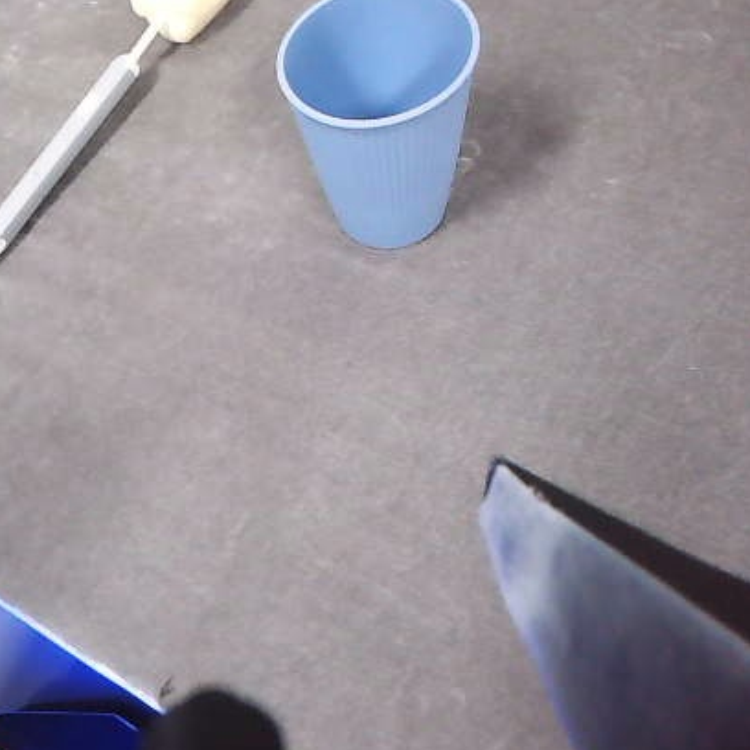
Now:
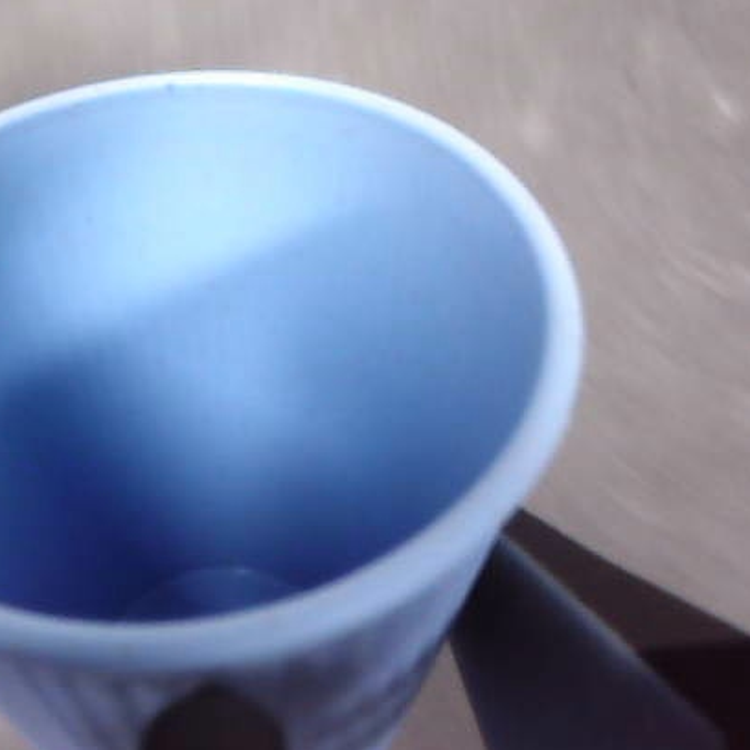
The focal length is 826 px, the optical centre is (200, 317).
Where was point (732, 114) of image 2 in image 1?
out of view
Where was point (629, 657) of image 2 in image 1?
on the gripper
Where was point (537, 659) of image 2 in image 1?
on the gripper
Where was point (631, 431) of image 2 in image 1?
[609, 143]
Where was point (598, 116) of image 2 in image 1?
out of view
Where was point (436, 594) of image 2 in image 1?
on the gripper
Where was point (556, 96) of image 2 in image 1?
out of view
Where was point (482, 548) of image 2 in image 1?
on the gripper
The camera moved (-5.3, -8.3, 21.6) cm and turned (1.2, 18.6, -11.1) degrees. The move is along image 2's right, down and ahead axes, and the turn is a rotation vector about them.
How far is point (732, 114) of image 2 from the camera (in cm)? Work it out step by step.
In image 1: out of view, so can't triangulate
Estimated depth ≈ 32.3 cm
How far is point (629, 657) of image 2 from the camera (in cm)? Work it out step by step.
In image 1: it moves with the camera, so can't triangulate
Estimated depth ≈ 8.0 cm
